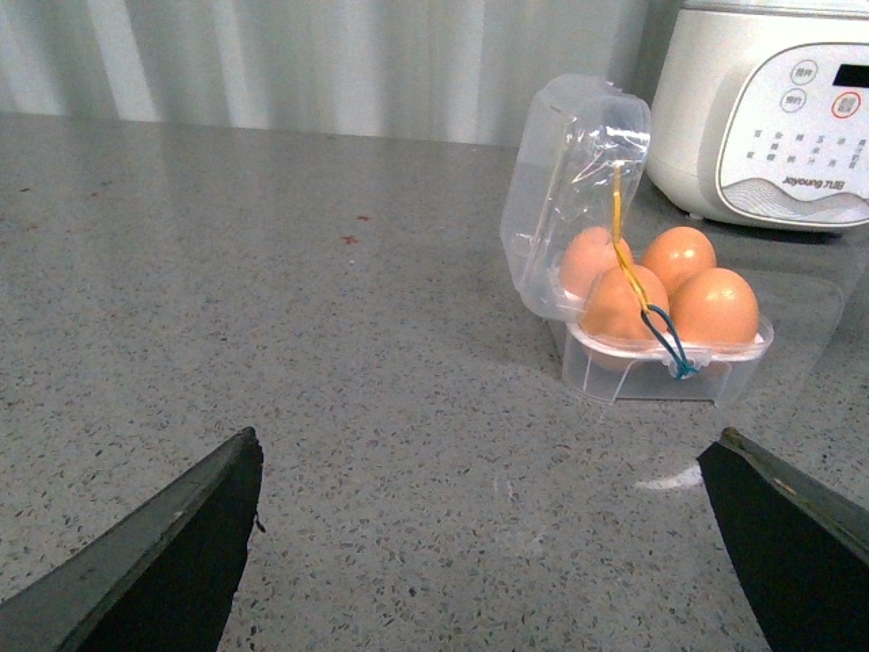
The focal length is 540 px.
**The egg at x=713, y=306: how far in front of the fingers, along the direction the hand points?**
0.145 metres

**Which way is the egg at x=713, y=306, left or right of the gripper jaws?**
right

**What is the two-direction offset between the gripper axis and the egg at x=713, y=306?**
right by 0.121 metres, then down by 0.044 metres

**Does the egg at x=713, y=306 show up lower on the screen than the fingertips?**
no

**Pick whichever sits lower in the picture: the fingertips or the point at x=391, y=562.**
the point at x=391, y=562

